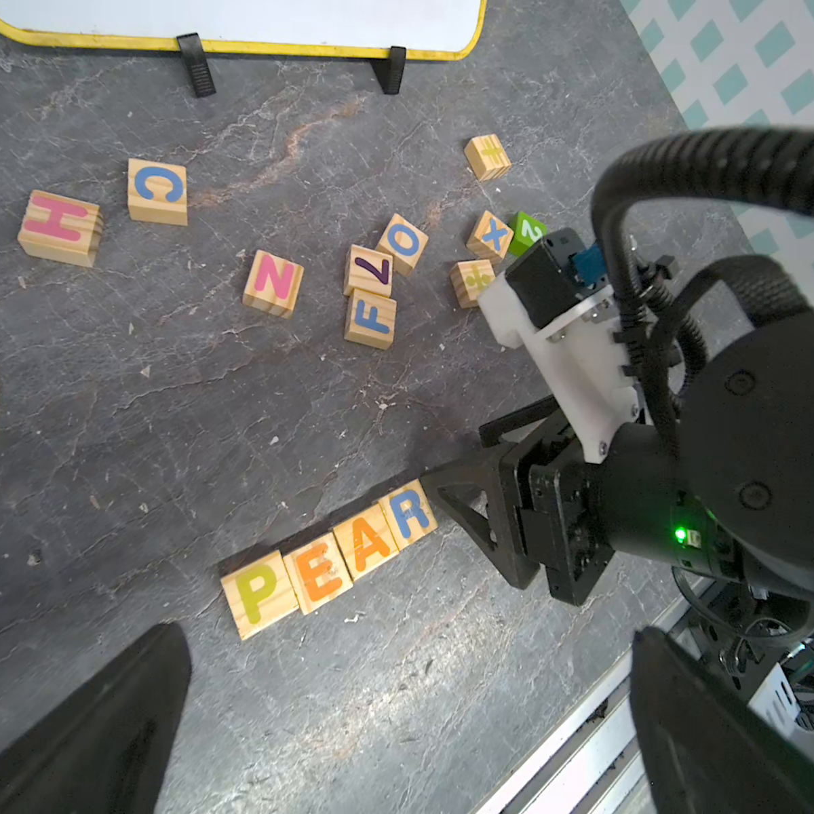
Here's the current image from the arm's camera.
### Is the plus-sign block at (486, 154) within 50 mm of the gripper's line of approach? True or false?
False

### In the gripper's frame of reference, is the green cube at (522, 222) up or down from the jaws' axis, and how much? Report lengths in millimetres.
Up: 37 mm

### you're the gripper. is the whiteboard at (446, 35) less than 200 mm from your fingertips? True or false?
False

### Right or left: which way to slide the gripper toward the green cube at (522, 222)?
Right

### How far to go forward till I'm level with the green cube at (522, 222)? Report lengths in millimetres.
335 mm

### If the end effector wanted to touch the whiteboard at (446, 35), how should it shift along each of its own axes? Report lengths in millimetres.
Right: 35 mm; up: 166 mm; forward: 399 mm

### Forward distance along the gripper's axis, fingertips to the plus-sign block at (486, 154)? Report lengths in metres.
0.364 m

